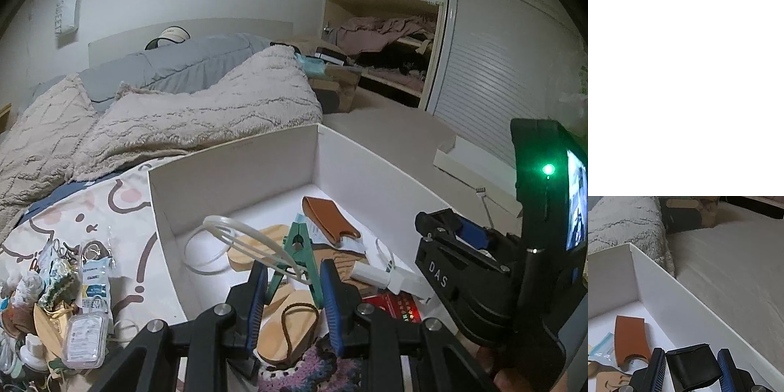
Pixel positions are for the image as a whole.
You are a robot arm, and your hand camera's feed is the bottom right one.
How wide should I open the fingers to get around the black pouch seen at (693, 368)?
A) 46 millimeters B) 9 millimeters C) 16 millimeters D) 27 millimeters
D) 27 millimeters
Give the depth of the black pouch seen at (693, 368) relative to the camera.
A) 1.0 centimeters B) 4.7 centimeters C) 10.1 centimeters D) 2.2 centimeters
C) 10.1 centimeters
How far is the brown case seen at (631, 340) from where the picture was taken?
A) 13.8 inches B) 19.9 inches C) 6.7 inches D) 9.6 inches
D) 9.6 inches
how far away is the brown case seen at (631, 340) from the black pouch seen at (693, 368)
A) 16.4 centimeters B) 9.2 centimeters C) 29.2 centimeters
A) 16.4 centimeters
